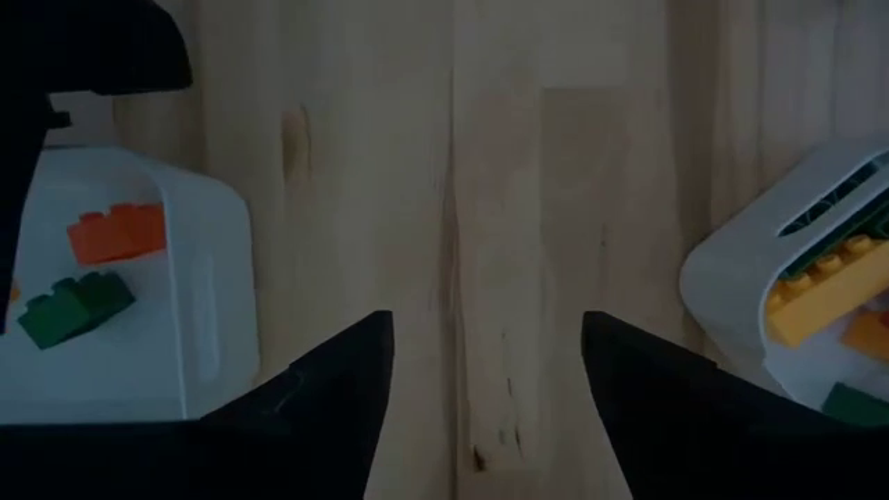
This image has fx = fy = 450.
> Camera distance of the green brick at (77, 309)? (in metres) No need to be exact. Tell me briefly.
Relative to the camera, the green brick at (77, 309) sits at a depth of 0.21 m.
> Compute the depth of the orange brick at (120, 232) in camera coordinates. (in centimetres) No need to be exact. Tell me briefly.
The depth of the orange brick at (120, 232) is 22 cm.
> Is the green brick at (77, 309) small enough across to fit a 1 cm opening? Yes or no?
no
